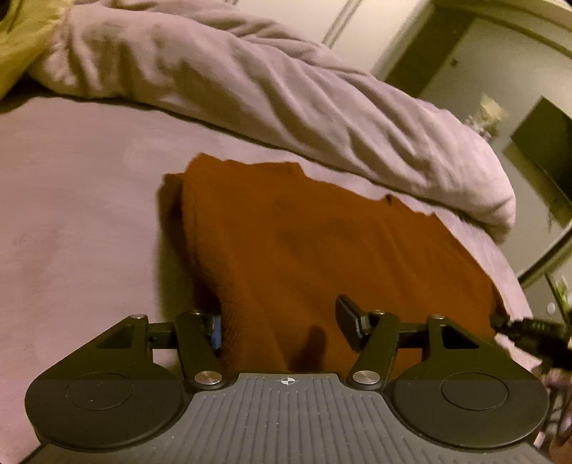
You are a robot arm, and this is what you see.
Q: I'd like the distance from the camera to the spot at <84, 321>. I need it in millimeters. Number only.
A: 128
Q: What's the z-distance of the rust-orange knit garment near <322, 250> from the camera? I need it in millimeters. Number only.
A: 227
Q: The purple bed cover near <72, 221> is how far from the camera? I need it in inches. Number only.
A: 6.4
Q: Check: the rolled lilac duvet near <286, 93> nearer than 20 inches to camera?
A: yes
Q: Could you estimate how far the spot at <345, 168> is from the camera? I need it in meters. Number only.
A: 0.416
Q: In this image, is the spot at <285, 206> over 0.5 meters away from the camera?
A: no
